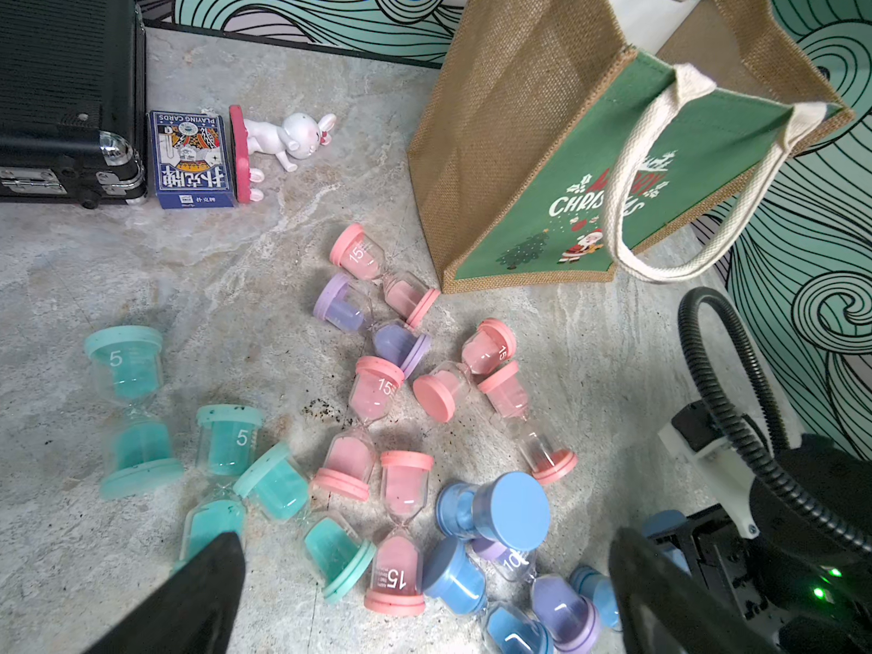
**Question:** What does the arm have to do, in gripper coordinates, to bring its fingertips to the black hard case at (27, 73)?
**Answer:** left 0.289 m, up 0.127 m, forward 0.256 m

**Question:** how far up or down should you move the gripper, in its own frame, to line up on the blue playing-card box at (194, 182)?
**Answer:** up 0.054 m

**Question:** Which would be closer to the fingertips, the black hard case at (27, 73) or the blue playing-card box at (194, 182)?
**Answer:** the blue playing-card box

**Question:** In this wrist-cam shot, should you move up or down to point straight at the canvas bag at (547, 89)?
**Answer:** up

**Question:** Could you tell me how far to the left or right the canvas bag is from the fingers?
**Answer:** right 0.081 m

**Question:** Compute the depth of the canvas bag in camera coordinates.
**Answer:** approx. 0.242 m

